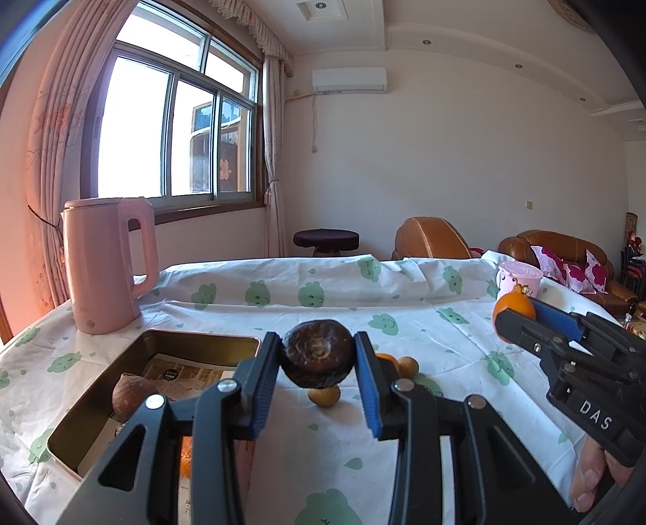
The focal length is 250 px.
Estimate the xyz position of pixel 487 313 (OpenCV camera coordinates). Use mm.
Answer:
(317, 68, 372)

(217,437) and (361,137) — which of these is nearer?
(217,437)

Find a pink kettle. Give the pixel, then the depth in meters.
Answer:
(107, 263), 0.283 meters

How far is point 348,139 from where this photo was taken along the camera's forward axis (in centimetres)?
226.2

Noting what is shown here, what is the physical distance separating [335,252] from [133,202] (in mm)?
1951

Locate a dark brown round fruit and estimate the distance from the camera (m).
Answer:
(318, 352), 0.106 m

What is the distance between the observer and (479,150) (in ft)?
6.383

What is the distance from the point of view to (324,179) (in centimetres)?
243.9

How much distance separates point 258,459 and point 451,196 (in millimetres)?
2684

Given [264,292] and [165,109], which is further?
[165,109]

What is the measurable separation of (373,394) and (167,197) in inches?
61.49

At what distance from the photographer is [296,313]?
387mm

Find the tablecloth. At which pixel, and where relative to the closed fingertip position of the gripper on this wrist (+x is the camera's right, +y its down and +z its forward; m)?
(404, 323), offset (0.136, 0.038, 0.228)

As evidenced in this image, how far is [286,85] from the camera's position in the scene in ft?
7.143

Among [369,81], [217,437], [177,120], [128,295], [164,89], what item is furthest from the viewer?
[369,81]

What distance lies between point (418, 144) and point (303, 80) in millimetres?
1454

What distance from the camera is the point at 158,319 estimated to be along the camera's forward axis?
0.342 m

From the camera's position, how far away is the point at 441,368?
0.249 metres

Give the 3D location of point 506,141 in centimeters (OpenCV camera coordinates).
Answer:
(211.8, -150.3, 180.7)

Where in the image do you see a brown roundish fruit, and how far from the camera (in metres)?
[131,396], 0.141 metres

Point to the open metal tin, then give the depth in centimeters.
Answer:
(194, 343), 24.4 centimeters

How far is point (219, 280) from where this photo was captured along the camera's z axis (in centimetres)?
42.0
